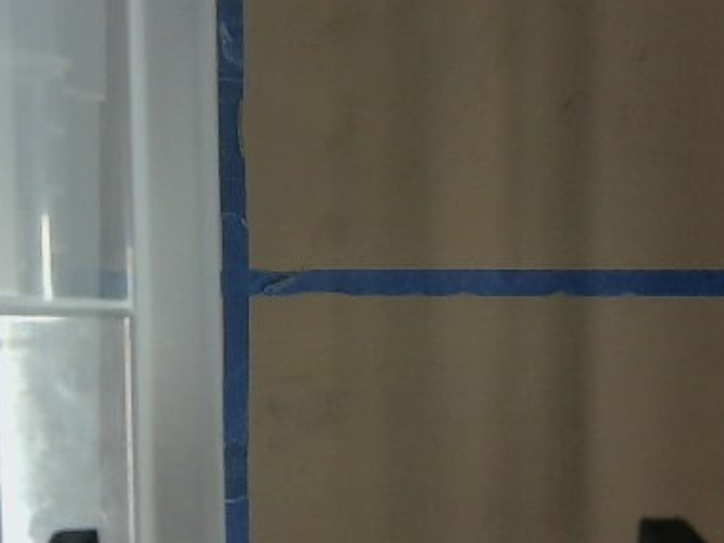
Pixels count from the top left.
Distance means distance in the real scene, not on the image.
The estimated distance from the spot at pixel column 335, row 316 to the spot at pixel column 400, row 374 is 3.3 centimeters.
Relative to the camera, the spot at pixel column 424, row 280 sits at a depth of 33.5 centimeters.
The spot at pixel column 400, row 374 appears at a camera distance of 33.9 centimeters.
The z-distance from the camera to the spot at pixel column 555, row 272 is 33.7 centimeters.
Between the spot at pixel column 386, row 344 and the spot at pixel column 251, row 213, the distance is 7.1 centimeters.
From the lens, the spot at pixel column 335, row 316 is about 33.5 centimeters away.
The spot at pixel column 386, row 344 sits 33.7 centimeters from the camera.
The z-distance from the camera to the spot at pixel column 331, row 29 is 32.2 centimeters.
